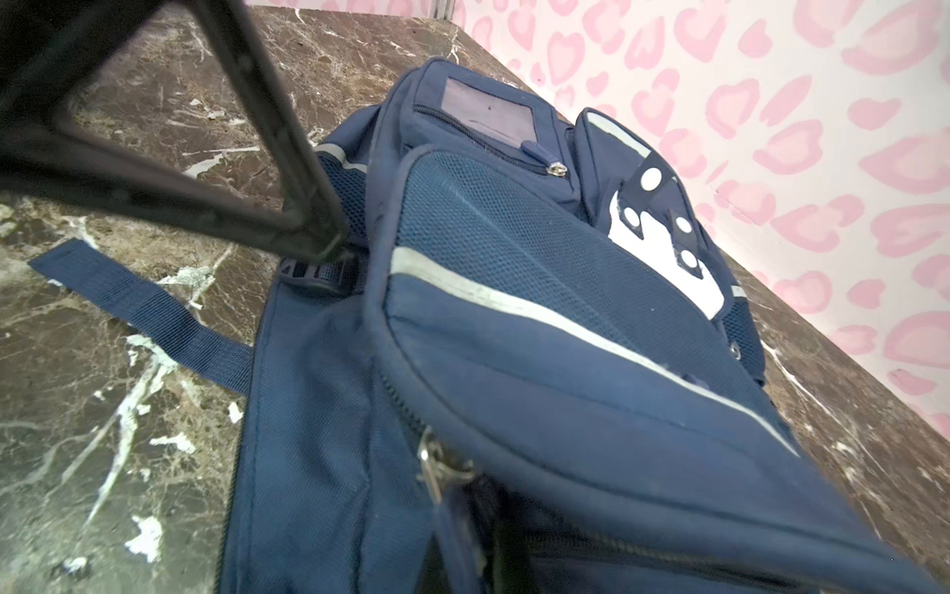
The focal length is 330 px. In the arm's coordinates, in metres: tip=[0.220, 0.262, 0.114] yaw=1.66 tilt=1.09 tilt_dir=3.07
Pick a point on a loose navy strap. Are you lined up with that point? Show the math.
Loose navy strap: at (139, 308)
Going straight down, the gripper lands at: (408, 515)
Error right in the image ~ -0.168 m
Error up in the image ~ 0.098 m
Image right, in the arm's axes = (cos(yaw), sin(yaw)) = (cos(1.66), sin(1.66)) = (-0.089, 0.996)
Image up, in the arm's axes = (-sin(yaw), cos(yaw)) = (-0.996, -0.089)
Move = error right * image right + error up * image up = -0.168 * (-0.089, 0.996) + 0.098 * (-0.996, -0.089) = (-0.083, -0.176) m
New position = tip + move = (0.220, 0.262) + (-0.083, -0.176) = (0.137, 0.086) m
Length of the move = sqrt((-0.083)**2 + (-0.176)**2) = 0.195 m
Lined up (within 0.02 m)? 0.195 >= 0.02, so no
